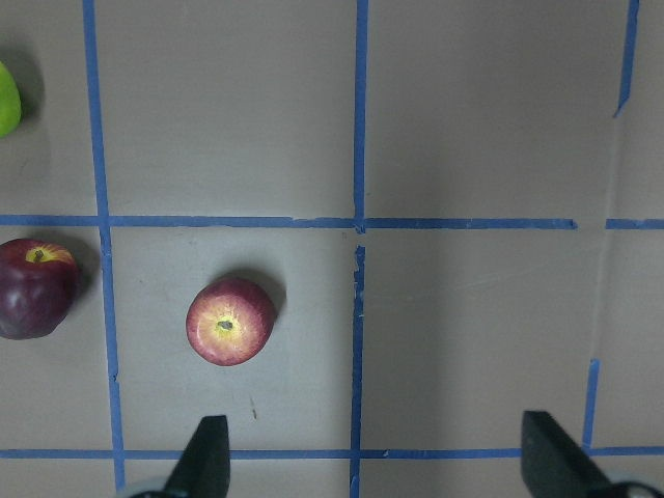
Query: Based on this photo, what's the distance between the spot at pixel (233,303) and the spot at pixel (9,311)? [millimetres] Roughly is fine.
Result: 185
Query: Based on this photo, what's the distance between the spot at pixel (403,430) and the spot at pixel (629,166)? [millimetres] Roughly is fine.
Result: 338
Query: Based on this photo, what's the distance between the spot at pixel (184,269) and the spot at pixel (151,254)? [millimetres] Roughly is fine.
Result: 33
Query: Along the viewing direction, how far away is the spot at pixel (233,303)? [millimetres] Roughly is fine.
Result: 413
